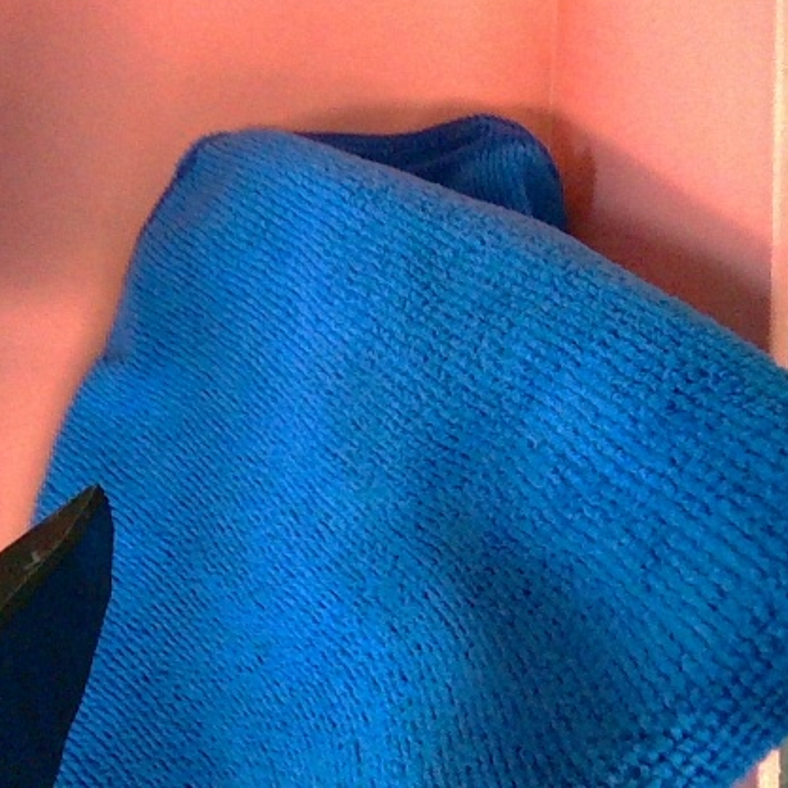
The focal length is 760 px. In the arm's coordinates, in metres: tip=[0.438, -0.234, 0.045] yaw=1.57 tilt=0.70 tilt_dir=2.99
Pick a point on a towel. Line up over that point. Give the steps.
Towel: at (473, 514)
Where the gripper would land: (367, 501)
Offset right in the picture: about 0.015 m
Offset up in the picture: about -0.001 m
Picture right, in the arm's axes = (cos(yaw), sin(yaw)) = (cos(1.57), sin(1.57)) = (0.001, 1.000)
Picture up, in the arm's axes = (-sin(yaw), cos(yaw)) = (-1.000, 0.001)
Move = offset right * picture right + offset up * picture up = 0.015 * (0.001, 1.000) + (-0.001) * (-1.000, 0.001) = (0.001, 0.015) m
Target = tip + move = (0.438, -0.234) + (0.001, 0.015) = (0.439, -0.219) m
Distance to move = sqrt(0.001^2 + 0.015^2) = 0.015 m
Lined up to begin with (within 0.02 m)? 0.015 < 0.02, so yes
